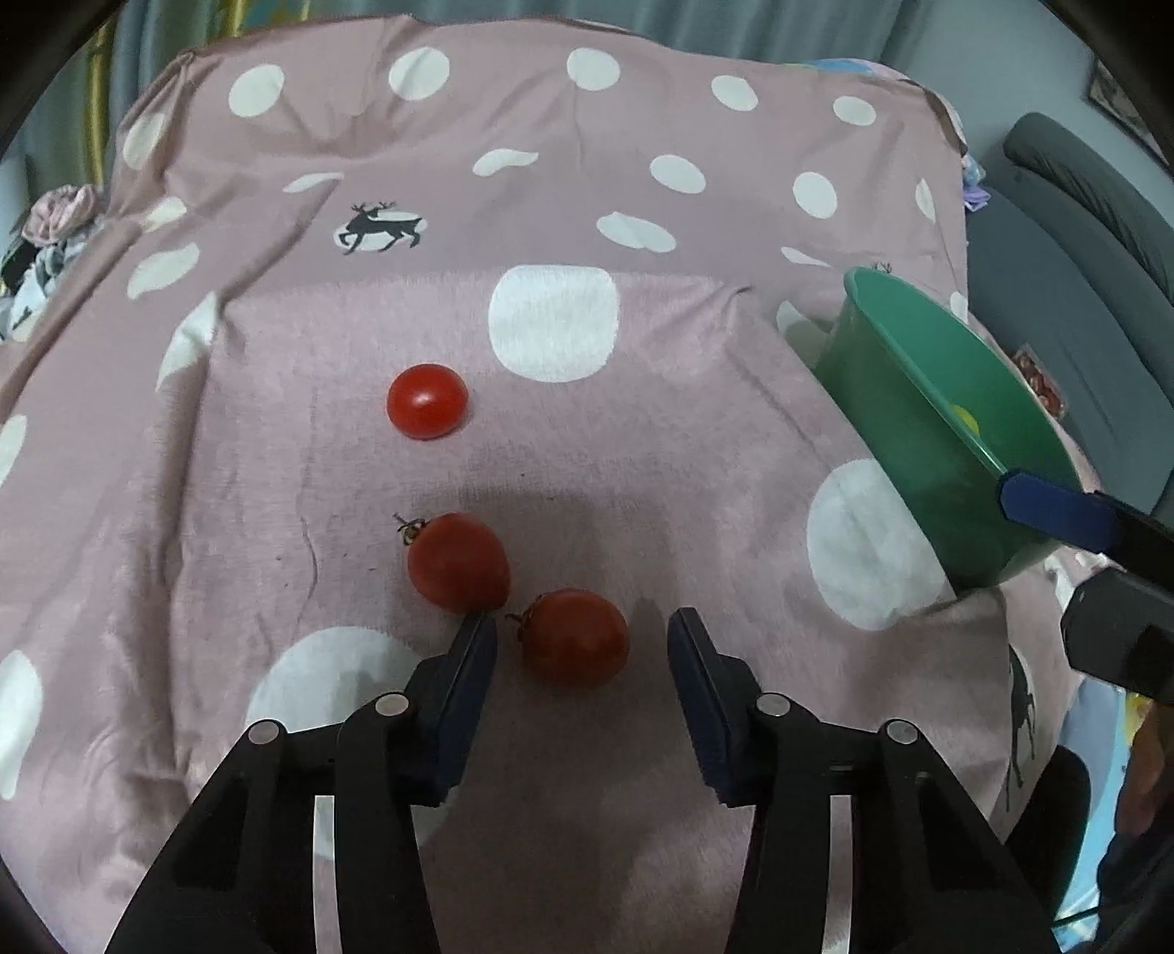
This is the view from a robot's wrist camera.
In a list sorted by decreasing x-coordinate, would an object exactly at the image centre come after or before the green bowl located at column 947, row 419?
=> after
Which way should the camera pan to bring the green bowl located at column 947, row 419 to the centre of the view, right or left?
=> right
